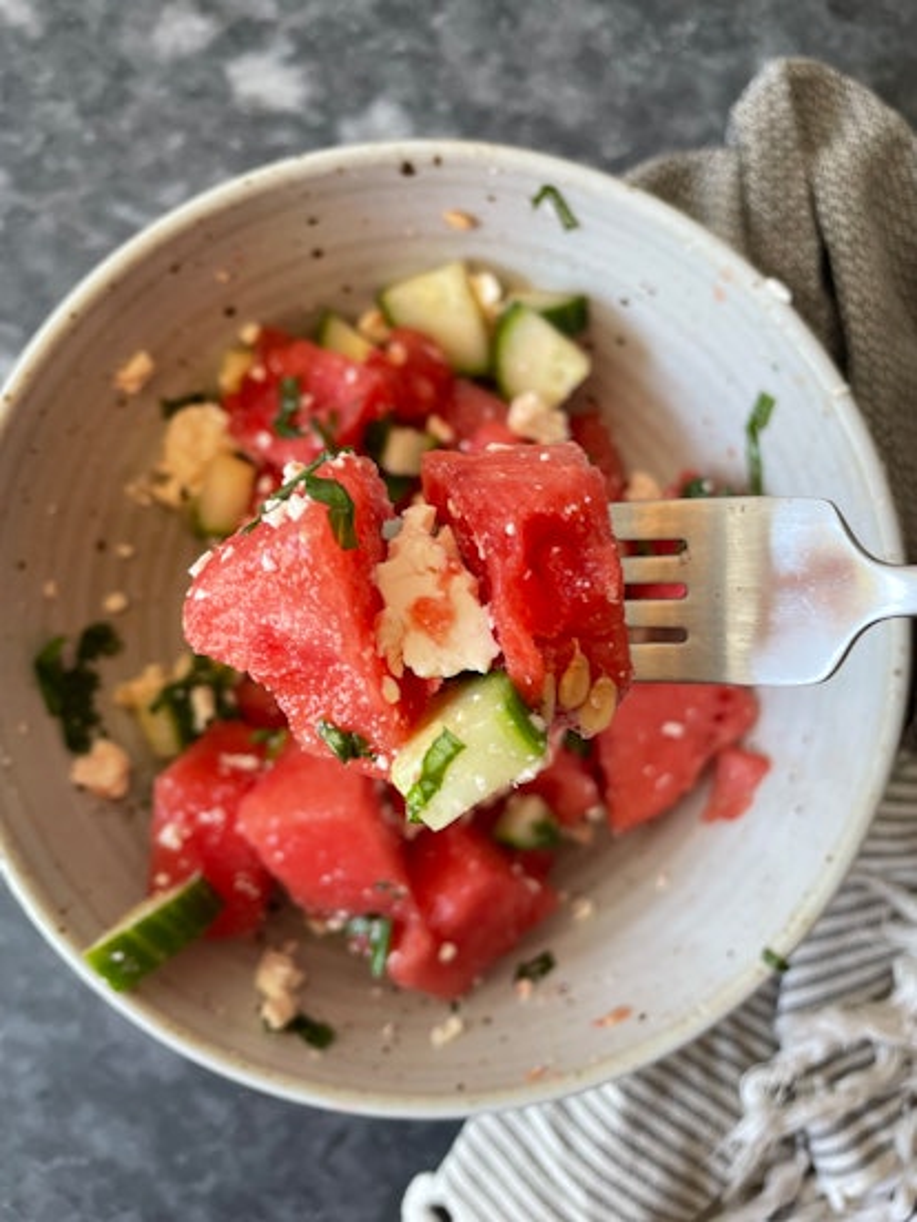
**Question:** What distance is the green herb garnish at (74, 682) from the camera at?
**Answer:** 37.8 cm

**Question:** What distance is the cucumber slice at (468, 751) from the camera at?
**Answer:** 28.9 cm

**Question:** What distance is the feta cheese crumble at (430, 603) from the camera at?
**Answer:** 29.2 cm

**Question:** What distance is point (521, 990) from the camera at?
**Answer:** 37.8 cm

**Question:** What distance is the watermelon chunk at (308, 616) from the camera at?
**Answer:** 29.1 cm

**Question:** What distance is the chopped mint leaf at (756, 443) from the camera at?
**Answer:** 37.3 cm

